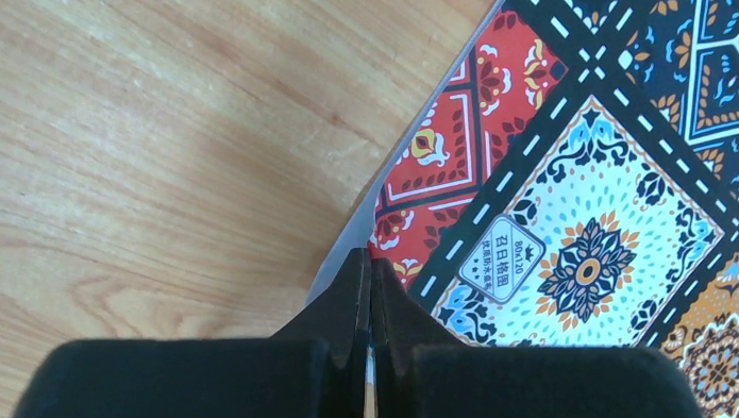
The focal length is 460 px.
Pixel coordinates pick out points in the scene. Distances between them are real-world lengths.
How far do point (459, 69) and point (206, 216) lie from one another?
9.3 centimetres

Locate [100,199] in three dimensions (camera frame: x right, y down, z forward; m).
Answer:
(-0.076, -0.003, 0.129)

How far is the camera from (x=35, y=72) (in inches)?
4.58

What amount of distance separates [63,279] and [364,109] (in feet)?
0.334

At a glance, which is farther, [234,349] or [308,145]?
[308,145]

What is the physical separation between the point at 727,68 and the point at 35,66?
0.777 feet

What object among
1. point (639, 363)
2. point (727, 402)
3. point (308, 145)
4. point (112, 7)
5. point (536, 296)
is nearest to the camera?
point (639, 363)

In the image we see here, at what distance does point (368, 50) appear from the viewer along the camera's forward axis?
0.456ft

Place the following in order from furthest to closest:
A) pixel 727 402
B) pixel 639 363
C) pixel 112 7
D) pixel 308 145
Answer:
pixel 727 402, pixel 308 145, pixel 112 7, pixel 639 363

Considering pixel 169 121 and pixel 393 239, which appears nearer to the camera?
pixel 169 121

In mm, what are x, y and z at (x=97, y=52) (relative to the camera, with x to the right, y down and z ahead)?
(-71, -41, 119)

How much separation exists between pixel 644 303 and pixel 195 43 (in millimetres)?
207

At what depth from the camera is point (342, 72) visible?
0.139 meters

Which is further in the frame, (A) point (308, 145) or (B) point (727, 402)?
(B) point (727, 402)

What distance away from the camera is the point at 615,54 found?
0.163 metres

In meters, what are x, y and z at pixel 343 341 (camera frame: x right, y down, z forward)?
(-0.004, 0.023, 0.079)

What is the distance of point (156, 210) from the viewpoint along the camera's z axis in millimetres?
134

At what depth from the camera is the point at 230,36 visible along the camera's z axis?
12.7 cm

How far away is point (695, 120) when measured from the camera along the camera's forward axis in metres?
0.182

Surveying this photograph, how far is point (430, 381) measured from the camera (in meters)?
0.033

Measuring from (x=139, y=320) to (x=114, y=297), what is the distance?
11mm

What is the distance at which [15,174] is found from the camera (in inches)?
4.78

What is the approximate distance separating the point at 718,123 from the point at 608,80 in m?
0.061
